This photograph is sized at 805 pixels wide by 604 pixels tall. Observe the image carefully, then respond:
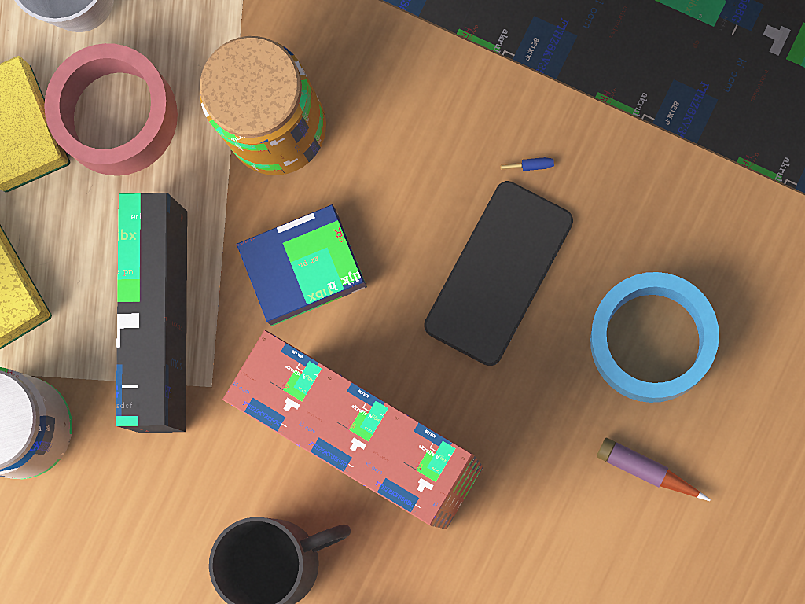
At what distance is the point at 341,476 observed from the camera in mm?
1548

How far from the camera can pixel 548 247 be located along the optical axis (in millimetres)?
1551

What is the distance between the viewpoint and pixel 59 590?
1.55 meters

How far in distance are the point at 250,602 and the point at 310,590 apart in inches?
2.09

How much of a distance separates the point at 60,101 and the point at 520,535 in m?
0.52

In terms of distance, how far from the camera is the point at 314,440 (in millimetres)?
1345

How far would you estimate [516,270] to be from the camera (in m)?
1.55

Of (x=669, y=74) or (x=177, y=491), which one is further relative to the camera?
(x=669, y=74)

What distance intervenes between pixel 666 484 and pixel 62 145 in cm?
55.9

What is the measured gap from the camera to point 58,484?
1.56 meters

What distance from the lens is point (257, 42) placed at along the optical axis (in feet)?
4.74

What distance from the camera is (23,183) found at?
5.232 feet

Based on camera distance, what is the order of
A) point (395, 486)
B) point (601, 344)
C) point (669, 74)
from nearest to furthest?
1. point (395, 486)
2. point (601, 344)
3. point (669, 74)

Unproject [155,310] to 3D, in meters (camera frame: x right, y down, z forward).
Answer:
(-0.193, 0.006, 1.490)

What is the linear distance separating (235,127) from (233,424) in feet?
0.86

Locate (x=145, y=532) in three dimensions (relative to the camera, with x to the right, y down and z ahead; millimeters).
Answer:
(-209, 187, 1554)

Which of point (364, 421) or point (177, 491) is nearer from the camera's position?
point (364, 421)
